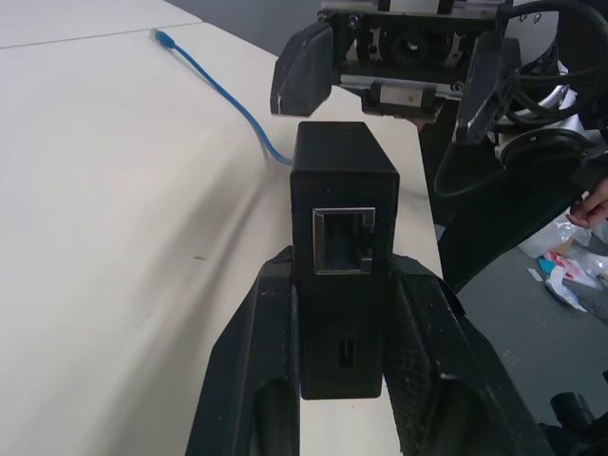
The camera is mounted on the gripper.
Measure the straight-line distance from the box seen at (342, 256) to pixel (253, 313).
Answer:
approx 2.2 cm
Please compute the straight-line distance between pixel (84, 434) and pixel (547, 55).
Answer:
~32.3 cm
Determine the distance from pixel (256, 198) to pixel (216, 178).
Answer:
The distance is about 3.6 cm.
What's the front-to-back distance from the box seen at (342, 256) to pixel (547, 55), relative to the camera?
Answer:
16.1 cm farther.
